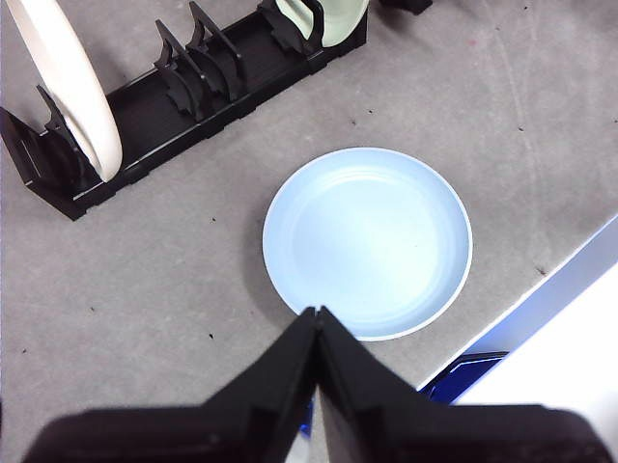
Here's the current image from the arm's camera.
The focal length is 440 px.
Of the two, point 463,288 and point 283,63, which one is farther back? point 283,63
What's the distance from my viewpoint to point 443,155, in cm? 47.4 centimetres
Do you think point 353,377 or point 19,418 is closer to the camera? point 353,377
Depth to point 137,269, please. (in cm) 44.8 centimetres
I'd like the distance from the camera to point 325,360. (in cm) 10.1 centimetres
